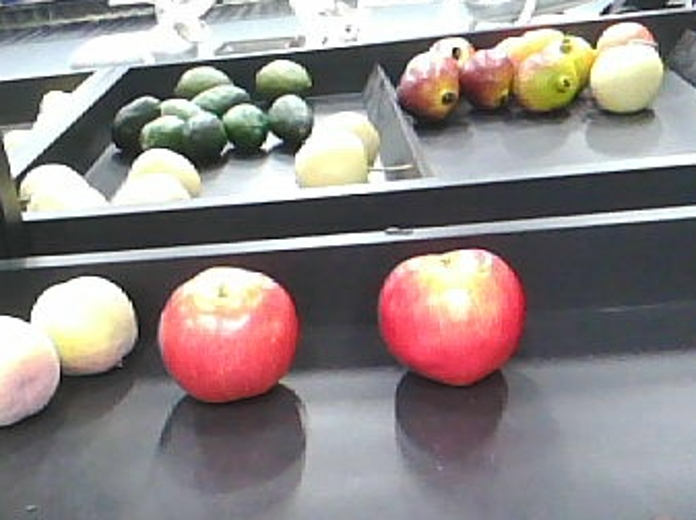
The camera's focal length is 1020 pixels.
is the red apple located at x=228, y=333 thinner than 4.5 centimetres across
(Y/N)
N
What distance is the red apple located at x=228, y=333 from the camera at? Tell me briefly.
The depth is 68.1 centimetres.
